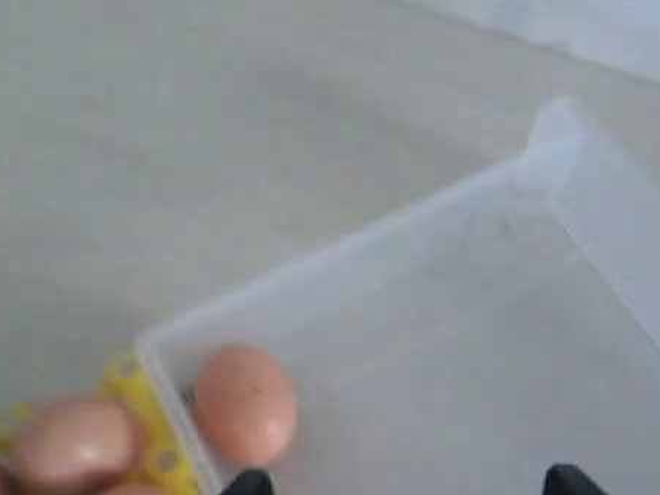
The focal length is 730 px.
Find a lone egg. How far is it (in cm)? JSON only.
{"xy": [247, 402], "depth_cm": 30.8}
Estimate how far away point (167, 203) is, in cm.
40.5
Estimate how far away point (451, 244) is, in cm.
40.2
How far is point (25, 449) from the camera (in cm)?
27.0
